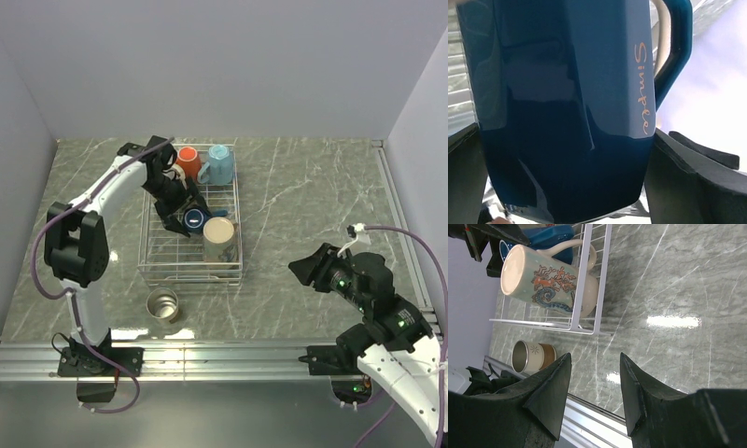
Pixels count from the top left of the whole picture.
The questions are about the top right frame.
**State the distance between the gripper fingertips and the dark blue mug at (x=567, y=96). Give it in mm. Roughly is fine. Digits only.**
57

